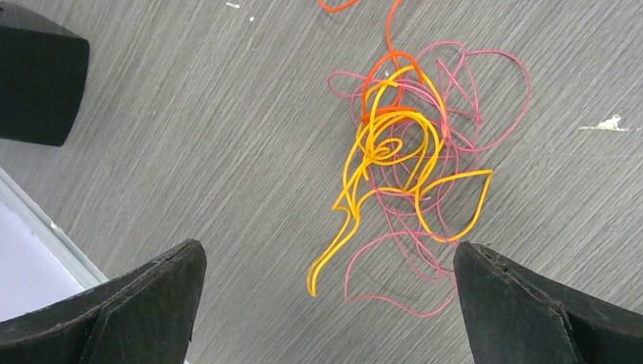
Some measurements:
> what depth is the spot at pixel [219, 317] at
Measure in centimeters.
32.4 cm
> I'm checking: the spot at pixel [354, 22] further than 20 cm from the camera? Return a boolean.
true
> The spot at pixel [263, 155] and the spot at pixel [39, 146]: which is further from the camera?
the spot at pixel [39, 146]
